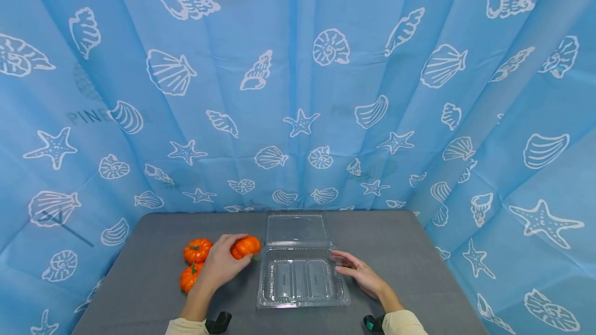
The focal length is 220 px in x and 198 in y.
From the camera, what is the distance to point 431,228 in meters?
0.745

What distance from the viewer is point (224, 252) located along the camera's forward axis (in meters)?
0.500

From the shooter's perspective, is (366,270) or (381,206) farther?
(381,206)

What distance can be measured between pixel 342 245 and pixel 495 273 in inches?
14.60

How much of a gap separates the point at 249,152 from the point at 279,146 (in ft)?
0.286

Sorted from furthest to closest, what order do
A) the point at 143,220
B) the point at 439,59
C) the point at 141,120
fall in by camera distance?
the point at 143,220, the point at 141,120, the point at 439,59

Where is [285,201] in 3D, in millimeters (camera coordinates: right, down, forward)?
(-30, 138, 794)

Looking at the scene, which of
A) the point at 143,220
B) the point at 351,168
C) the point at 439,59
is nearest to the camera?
the point at 439,59

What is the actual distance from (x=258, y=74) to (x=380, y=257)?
2.205 feet

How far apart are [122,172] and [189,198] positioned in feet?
0.691

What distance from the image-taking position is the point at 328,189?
29.46 inches

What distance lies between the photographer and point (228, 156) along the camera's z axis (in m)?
0.642

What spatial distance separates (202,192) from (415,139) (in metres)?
0.686

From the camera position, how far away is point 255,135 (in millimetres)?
597

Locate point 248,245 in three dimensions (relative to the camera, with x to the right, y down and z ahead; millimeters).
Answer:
(-116, 224, 566)

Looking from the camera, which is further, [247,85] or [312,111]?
[312,111]

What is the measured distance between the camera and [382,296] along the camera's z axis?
0.516 m

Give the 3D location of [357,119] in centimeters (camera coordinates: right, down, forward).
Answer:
(16.3, -13.4, 56.4)

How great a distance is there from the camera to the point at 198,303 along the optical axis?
429 mm

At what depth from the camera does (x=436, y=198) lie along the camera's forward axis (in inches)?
32.26

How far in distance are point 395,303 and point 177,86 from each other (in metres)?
0.714

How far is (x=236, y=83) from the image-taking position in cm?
48.9
